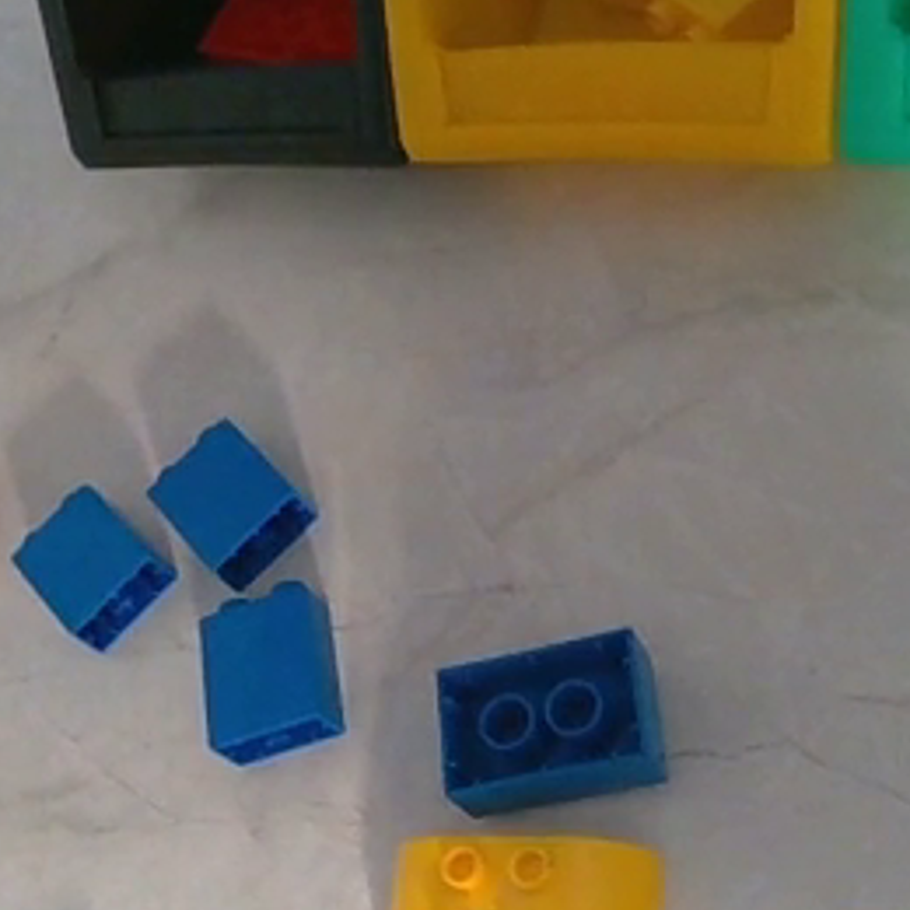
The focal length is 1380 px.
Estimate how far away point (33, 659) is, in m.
0.400
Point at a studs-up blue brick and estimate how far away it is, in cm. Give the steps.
Location: (82, 558)
Edge pixels: (52, 607), (129, 530)
Size in pixels = sqrt((129 - 52)**2 + (607 - 530)**2) = 109 px
Actual size ~ 3.0 cm
Depth = focal length * actual size / size in pixels = 1380 * 3.0 / 109 = 38.0 cm
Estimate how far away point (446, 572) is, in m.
0.362
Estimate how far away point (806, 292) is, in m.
0.356
